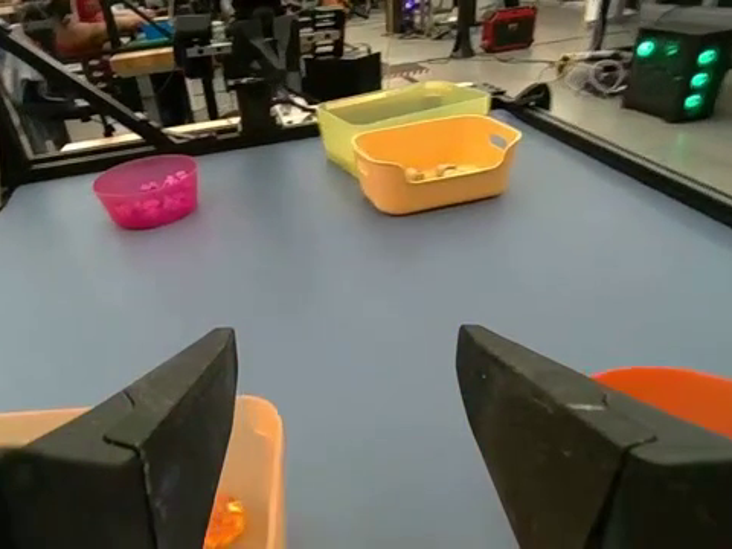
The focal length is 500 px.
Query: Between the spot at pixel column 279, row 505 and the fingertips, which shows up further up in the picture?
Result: the fingertips
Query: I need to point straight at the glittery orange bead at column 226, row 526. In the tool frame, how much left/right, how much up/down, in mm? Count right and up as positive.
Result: [-45, -134]
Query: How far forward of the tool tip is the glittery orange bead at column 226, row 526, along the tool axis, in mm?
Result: 76
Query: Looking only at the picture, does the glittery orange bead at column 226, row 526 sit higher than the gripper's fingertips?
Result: no
